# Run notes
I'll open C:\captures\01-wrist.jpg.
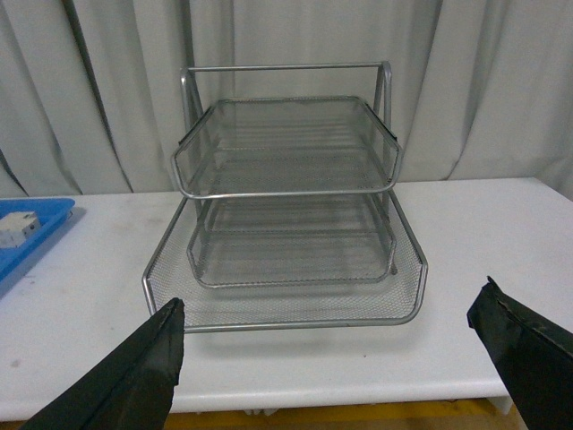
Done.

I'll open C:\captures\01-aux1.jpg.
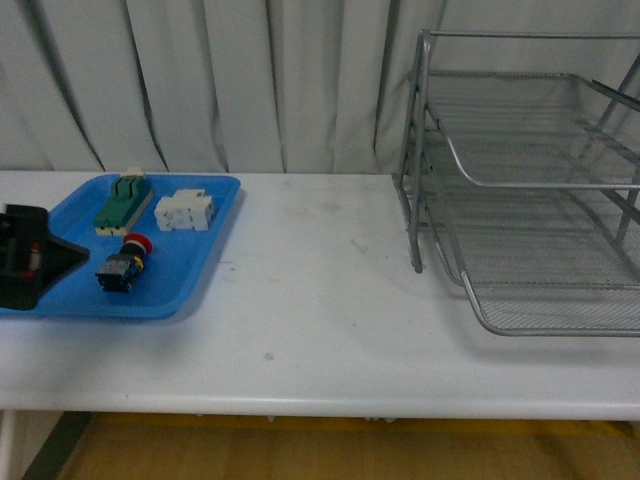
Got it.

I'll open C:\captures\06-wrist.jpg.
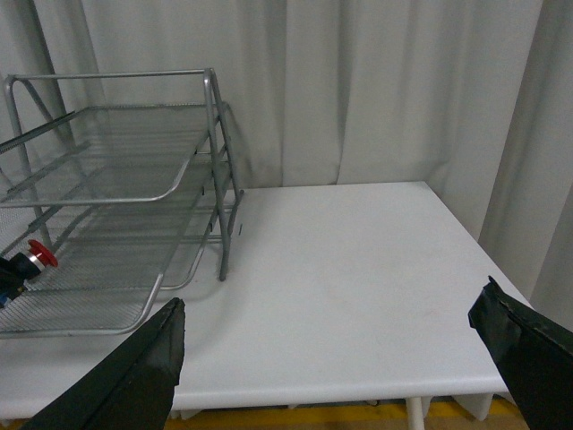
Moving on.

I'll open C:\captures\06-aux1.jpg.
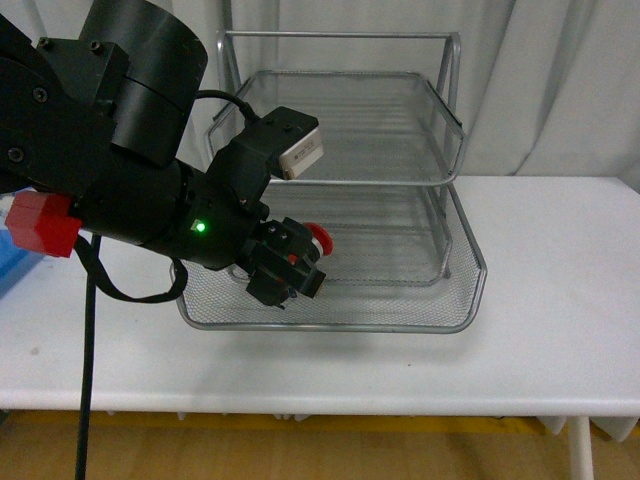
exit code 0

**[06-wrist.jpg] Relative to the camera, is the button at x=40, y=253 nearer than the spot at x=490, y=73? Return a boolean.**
True

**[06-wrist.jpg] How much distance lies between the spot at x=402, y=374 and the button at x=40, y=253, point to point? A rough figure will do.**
~41 cm.

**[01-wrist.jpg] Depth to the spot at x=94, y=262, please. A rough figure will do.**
~55 cm.

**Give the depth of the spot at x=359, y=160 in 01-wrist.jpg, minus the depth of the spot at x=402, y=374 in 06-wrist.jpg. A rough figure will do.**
22 cm.

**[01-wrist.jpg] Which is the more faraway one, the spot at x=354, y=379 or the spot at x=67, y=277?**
The spot at x=67, y=277.

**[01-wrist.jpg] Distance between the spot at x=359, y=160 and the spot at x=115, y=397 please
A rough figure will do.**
~56 cm.

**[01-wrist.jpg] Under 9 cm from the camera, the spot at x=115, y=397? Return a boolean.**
True

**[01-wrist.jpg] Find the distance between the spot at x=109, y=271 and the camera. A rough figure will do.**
~53 cm.

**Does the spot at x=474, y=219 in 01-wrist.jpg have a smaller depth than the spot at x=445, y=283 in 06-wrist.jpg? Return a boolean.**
False

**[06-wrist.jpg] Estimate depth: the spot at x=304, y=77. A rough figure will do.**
~63 cm.

